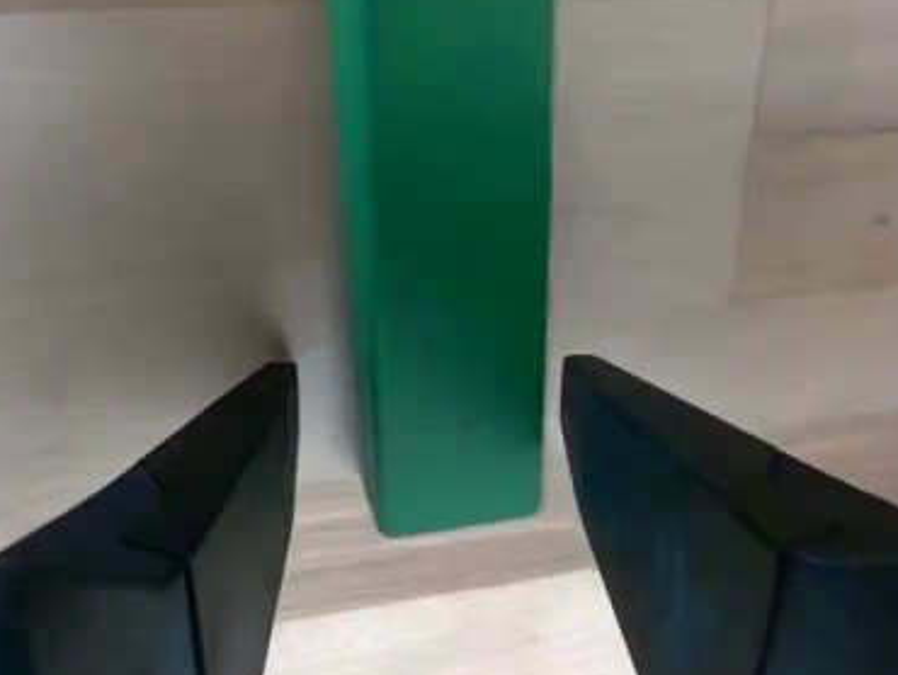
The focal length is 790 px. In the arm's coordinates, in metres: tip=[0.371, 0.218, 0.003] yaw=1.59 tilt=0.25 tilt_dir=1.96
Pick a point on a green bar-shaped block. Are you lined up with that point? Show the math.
Green bar-shaped block: at (440, 23)
Going straight down, the gripper lands at: (418, 387)
Gap right in the picture ≈ -0.003 m
Gap up in the picture ≈ 0.048 m
Picture right, in the arm's axes = (cos(yaw), sin(yaw)) = (cos(1.59), sin(1.59)) = (-0.019, 1.000)
Picture up, in the arm's axes = (-sin(yaw), cos(yaw)) = (-1.000, -0.019)
Move = gap right × picture right + gap up × picture up = -0.003 × (-0.019, 1.000) + 0.048 × (-1.000, -0.019) = (-0.048, -0.004) m
Goal = tip + move = (0.371, 0.218) + (-0.048, -0.004) = (0.323, 0.214) m
Length of the move = √((-0.048)² + (-0.004)²) = 0.048 m
Lined up (within 0.02 m)? 0.048 ≥ 0.02, so no
